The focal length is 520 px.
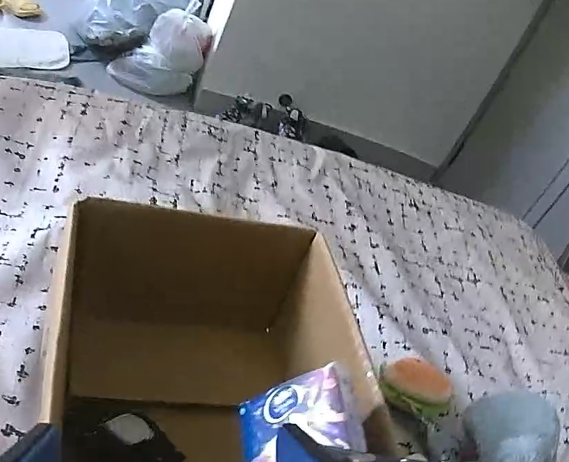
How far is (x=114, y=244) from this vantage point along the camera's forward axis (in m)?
0.290

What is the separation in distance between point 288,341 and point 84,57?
1477 mm

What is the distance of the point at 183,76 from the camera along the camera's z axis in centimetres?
149.8

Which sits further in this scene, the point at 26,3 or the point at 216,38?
the point at 26,3

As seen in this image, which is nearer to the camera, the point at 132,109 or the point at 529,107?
the point at 132,109

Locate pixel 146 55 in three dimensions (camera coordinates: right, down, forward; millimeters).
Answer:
(-389, -541, 1465)

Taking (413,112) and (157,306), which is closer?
(157,306)

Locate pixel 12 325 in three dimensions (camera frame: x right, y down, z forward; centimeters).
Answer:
(-17.1, 5.8, 29.2)

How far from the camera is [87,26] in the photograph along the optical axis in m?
1.473

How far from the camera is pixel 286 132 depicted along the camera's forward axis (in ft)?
4.825

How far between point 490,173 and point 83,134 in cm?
144.1

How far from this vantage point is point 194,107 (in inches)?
60.21

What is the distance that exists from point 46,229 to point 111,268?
0.114 metres

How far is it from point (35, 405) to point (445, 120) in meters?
1.707

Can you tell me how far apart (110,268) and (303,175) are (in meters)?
0.317

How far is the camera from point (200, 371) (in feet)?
1.045

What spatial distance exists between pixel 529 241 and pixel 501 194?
0.891m

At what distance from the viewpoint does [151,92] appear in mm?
1482

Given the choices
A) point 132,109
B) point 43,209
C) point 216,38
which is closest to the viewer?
point 43,209

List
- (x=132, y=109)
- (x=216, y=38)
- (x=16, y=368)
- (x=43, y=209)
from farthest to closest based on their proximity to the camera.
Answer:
1. (x=216, y=38)
2. (x=132, y=109)
3. (x=43, y=209)
4. (x=16, y=368)

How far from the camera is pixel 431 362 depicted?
17.81 inches

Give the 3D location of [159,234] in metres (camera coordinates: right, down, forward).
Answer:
(-0.072, 0.002, 0.295)

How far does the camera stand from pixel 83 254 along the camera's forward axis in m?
0.287
